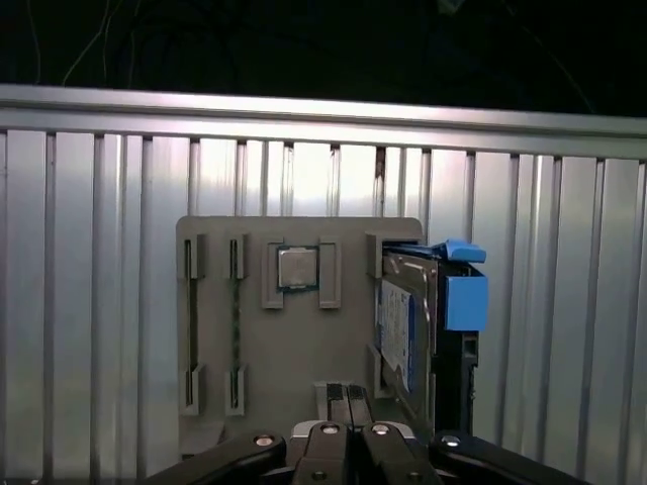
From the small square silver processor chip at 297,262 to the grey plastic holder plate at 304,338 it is 3 inches.
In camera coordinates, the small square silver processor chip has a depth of 13 inches.
